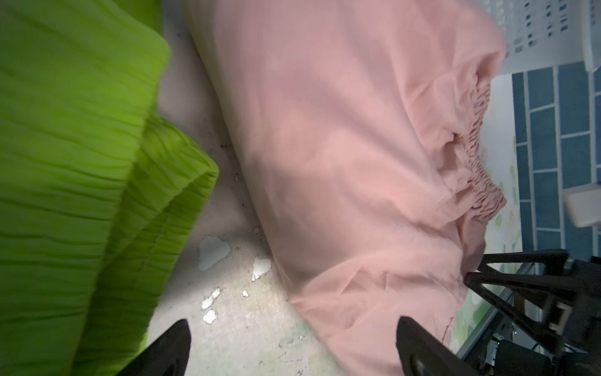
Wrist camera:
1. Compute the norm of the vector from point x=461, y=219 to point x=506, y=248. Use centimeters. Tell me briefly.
~35.1 centimetres
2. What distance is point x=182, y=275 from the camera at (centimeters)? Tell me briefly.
Around 12.2 centimetres.
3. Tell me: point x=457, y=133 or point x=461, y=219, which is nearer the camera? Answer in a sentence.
I'd say point x=457, y=133.
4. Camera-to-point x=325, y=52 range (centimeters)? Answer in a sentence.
I'd say 10.5 centimetres.
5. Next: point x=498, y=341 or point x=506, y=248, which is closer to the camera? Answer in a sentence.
I'd say point x=498, y=341.
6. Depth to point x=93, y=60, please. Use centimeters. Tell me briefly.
6.8 centimetres, roughly.
